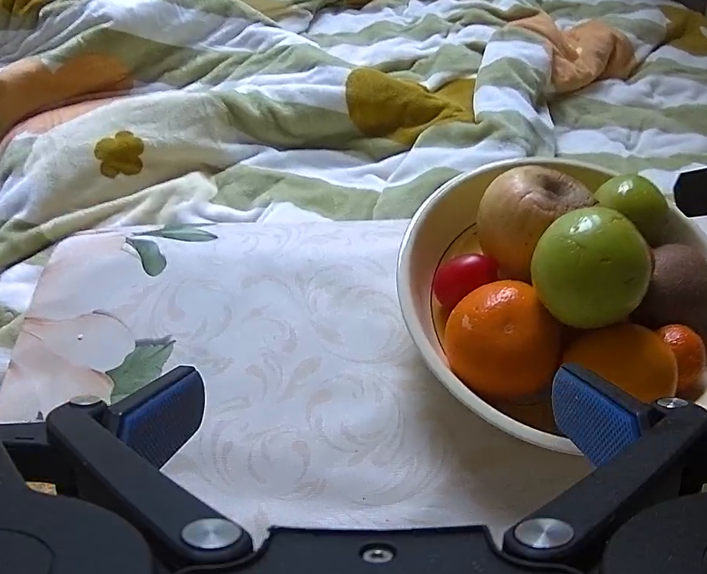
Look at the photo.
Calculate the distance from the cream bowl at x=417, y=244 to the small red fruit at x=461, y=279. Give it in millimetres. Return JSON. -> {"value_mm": 32}
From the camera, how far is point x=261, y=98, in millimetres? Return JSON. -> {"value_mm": 684}
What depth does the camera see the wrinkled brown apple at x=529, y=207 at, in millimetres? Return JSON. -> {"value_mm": 267}
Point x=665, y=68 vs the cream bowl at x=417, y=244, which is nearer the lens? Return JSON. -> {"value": "cream bowl at x=417, y=244"}
